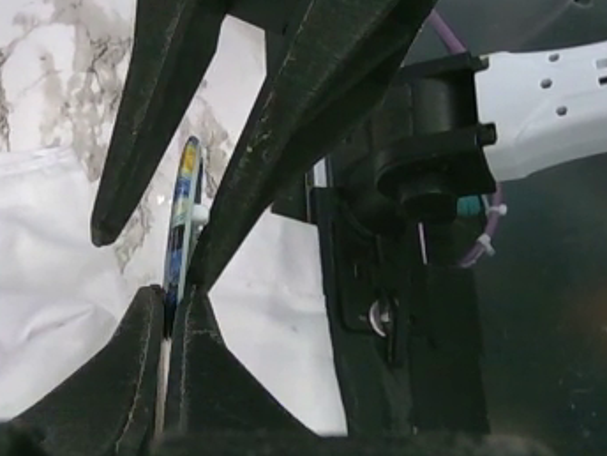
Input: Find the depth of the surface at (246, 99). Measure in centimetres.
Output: Approximately 54cm.
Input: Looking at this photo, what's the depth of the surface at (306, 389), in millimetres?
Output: Approximately 467mm.
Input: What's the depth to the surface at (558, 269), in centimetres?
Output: Approximately 59cm.
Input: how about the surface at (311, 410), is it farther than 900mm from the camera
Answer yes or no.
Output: No.
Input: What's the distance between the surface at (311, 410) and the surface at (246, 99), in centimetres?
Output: Approximately 24cm.
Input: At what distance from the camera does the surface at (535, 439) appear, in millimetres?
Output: Approximately 529mm.
